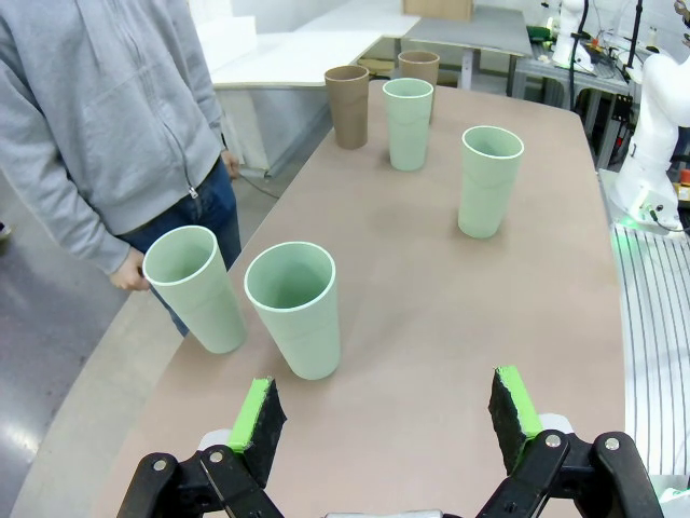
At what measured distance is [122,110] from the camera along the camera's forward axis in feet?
1.710

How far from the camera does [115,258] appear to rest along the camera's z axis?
0.614 metres

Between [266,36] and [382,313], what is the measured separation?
1.629 meters

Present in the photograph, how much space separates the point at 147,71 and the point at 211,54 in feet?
2.868

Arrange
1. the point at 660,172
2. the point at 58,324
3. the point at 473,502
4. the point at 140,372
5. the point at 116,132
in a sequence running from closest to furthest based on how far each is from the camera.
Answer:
the point at 473,502, the point at 116,132, the point at 660,172, the point at 140,372, the point at 58,324

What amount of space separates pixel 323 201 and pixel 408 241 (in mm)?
180

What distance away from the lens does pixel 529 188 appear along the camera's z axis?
686 mm

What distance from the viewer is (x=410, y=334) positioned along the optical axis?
1.648 ft

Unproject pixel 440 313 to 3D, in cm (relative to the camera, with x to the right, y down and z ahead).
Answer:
(11.9, 4.6, 52.0)

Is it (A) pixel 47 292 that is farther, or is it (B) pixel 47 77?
(A) pixel 47 292

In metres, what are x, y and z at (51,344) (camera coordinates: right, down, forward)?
(-1.629, 0.351, 1.637)

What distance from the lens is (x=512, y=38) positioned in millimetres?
1660

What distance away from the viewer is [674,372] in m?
0.541

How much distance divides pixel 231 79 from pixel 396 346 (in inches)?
45.41

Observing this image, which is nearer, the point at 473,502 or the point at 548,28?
the point at 473,502

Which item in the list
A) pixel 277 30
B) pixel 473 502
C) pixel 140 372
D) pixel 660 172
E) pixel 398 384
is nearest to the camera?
pixel 473 502

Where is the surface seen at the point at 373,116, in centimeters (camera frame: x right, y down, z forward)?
(5.0, -40.2, 90.1)

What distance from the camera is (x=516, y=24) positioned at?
1903 mm

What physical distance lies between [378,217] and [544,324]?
0.321 m

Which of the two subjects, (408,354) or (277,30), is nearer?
(408,354)

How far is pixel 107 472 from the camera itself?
4.007ft

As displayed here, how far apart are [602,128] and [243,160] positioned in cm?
225.0

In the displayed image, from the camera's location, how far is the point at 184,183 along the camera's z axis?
2.290ft
